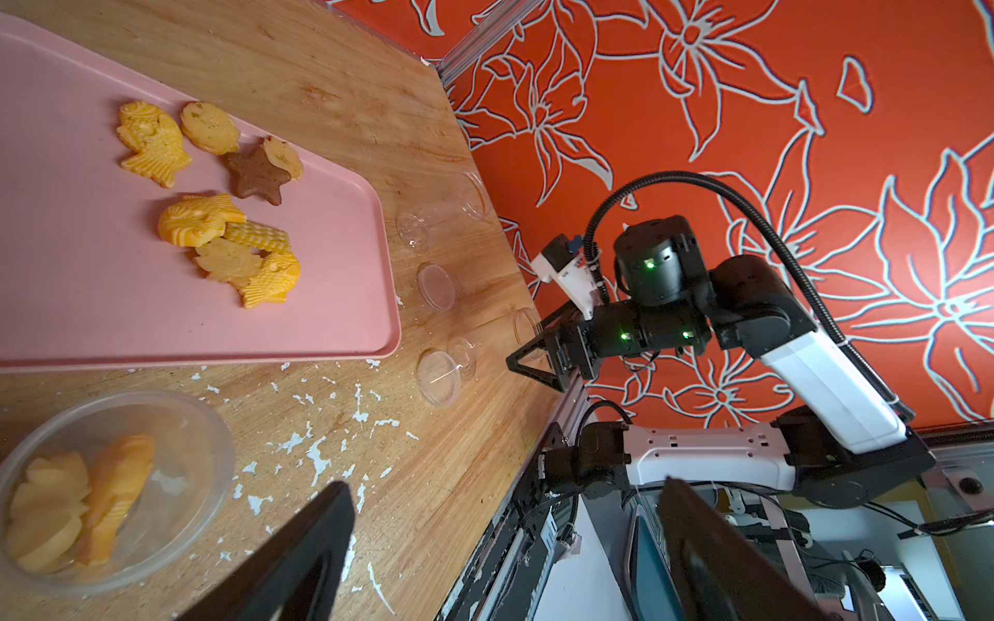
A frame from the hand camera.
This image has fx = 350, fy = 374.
Quick one: is the gripper right or left of the pink tray near x=108, y=298 in the frame?
right
If the robot moves its gripper to the left, does the gripper head toward the tan cookie near x=212, y=132? (yes/no)
yes
Compared with the brown star near x=260, y=179, is the pink tray near x=108, y=298 on the right or the left in the picture?
left
To place the tan cookie near x=212, y=132 at the pink tray near x=108, y=298, would a person move it down or up in the picture?
down
